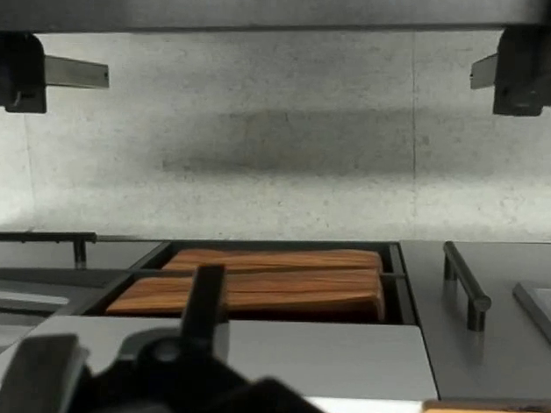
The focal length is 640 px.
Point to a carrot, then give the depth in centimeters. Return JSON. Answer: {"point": null, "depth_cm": null}
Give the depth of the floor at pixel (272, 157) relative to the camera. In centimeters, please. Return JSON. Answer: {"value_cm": 102.0}
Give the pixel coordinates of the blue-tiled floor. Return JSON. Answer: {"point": null}
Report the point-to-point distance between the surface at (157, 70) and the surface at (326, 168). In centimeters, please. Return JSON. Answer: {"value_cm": 30.8}
